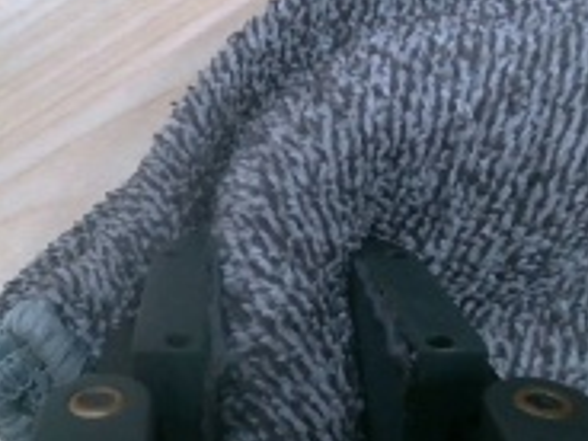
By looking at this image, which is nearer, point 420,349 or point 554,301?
point 420,349

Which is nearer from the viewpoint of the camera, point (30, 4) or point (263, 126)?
point (263, 126)

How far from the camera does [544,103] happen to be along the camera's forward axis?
0.102 metres

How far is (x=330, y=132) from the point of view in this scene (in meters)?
0.096

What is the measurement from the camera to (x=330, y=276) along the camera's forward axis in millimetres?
92

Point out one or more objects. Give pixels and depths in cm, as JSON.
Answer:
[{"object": "cloth", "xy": [560, 135], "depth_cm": 10.2}]

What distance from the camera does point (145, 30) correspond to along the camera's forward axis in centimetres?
14.8

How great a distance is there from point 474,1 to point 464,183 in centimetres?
3.0

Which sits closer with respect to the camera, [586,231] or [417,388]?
[417,388]

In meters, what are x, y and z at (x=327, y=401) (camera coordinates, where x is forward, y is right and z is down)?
(0.084, 0.004, 0.022)

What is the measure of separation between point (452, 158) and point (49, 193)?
0.077 metres

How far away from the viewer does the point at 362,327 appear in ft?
0.284

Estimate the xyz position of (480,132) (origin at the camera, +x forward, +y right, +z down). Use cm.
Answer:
(10.0, 2.5, -1.2)

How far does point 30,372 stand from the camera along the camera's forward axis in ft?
0.297

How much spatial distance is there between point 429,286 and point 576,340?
0.089ft

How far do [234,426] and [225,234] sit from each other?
0.025m

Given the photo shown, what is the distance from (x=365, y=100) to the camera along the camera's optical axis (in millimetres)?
98

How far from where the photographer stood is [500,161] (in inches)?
3.96
